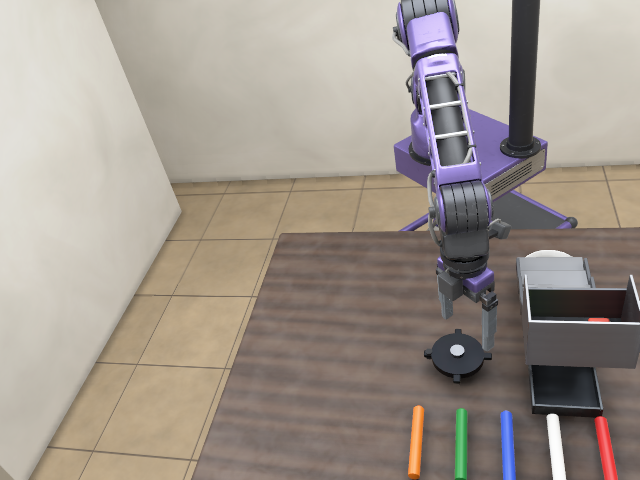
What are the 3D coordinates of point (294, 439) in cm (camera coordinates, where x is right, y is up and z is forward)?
(-4.3, -33.7, 100.7)

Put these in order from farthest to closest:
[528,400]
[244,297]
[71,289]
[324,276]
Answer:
[244,297], [71,289], [324,276], [528,400]

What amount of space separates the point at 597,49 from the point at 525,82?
135.9 centimetres

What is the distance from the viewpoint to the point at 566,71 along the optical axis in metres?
2.421

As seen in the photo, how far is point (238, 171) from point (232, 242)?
505 millimetres

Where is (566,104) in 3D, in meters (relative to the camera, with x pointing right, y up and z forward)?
(1.039, 0.571, 2.513)

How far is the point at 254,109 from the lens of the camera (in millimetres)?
2816

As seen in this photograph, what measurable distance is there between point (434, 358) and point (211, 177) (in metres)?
2.301

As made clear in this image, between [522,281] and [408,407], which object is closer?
[408,407]

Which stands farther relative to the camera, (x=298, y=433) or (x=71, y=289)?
(x=71, y=289)

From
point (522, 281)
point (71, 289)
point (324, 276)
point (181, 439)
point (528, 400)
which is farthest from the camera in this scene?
point (71, 289)

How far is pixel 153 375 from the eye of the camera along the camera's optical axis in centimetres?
220.7

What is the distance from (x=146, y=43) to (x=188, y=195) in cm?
77.9

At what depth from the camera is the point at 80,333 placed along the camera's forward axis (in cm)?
222.2

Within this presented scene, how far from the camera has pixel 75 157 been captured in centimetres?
220.7

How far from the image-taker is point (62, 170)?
2137 mm

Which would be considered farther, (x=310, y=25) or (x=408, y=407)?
(x=310, y=25)

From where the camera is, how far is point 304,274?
1316 millimetres

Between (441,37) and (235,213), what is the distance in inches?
83.08

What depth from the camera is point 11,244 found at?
189.9 centimetres

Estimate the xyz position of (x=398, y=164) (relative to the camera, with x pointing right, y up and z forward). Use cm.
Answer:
(19.7, 18.9, 149.3)

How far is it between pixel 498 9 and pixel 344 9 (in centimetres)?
60.5

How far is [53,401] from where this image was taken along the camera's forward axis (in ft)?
6.814
